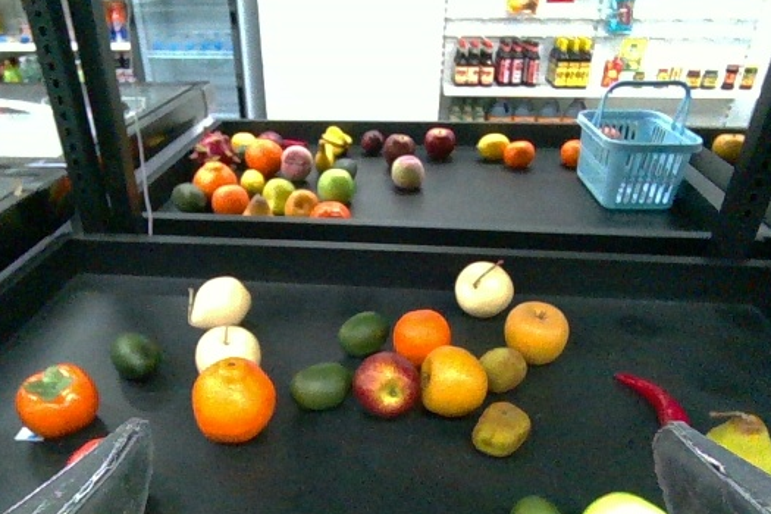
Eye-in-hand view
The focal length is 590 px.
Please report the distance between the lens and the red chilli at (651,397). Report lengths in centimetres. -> Approx. 72.8 cm
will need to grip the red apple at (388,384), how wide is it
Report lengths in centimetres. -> Approx. 7.9 cm
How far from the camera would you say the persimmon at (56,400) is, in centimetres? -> Approx. 66.2 cm
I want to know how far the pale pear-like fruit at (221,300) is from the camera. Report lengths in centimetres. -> Approx. 86.4 cm
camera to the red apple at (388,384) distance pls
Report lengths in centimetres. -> Approx. 70.4 cm
